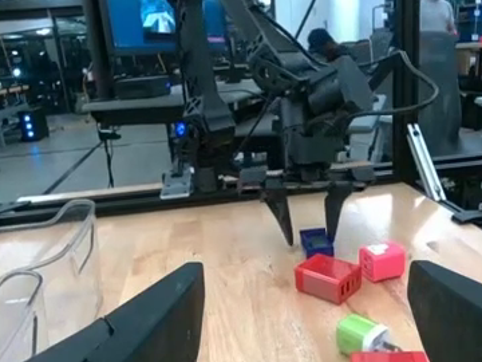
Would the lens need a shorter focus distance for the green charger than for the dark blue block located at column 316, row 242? yes
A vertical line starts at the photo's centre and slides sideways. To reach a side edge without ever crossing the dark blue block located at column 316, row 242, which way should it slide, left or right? left
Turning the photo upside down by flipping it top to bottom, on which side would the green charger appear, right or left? right
